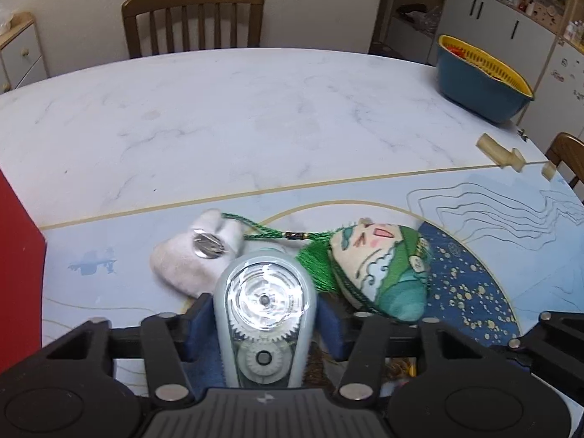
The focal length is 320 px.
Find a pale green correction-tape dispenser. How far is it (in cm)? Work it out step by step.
Pixel: (265, 315)
Endpoints: (216, 320), (314, 320)
Size in pixels = 314 - 216 = 98 px
Actual size ≈ 4.2 cm
Distance = focal length * actual size / size in pixels = 320 * 4.2 / 98 = 13.7 cm
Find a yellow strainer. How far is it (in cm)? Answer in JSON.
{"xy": [493, 66], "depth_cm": 39.6}
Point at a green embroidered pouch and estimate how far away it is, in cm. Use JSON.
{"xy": [383, 273], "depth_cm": 14.8}
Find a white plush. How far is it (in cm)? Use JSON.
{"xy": [192, 262], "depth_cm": 16.6}
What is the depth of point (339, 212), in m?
0.232
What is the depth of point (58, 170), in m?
0.242
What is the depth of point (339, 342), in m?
0.100
